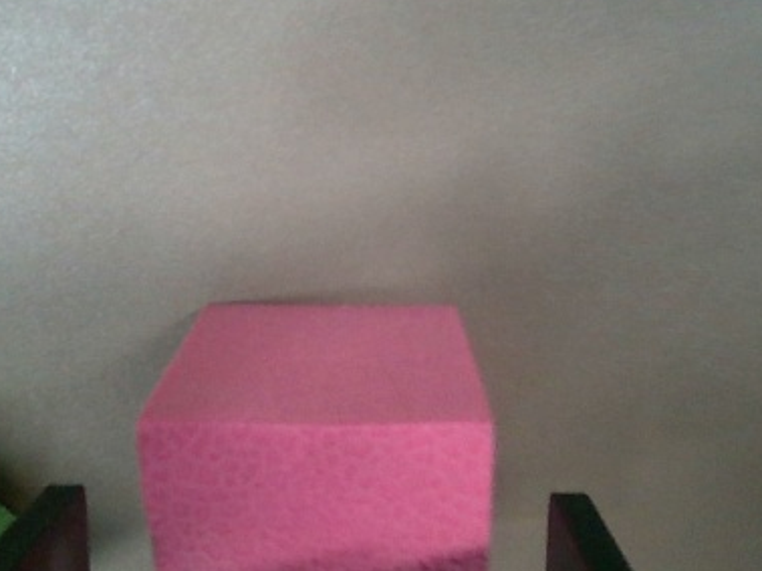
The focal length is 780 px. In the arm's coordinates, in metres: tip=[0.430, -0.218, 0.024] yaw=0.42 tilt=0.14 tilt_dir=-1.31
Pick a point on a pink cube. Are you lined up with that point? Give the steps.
Pink cube: pixel (319, 521)
Where the gripper would land: (318, 532)
Offset right in the picture ≈ 0.004 m
Offset up in the picture ≈ 0.021 m
Picture right, in the arm's axes = (cos(yaw), sin(yaw)) = (cos(0.42), sin(0.42)) = (0.913, 0.408)
Picture up, in the arm's axes = (-sin(yaw), cos(yaw)) = (-0.408, 0.913)
Move = offset right × picture right + offset up × picture up = 0.004 × (0.913, 0.408) + 0.021 × (-0.408, 0.913) = (-0.005, 0.021) m
Goal = tip + move = (0.430, -0.218) + (-0.005, 0.021) = (0.425, -0.197) m
Distance to move = √((-0.005)² + 0.021²) = 0.022 m
Lined up (within 0.02 m)? 0.022 ≥ 0.02, so no
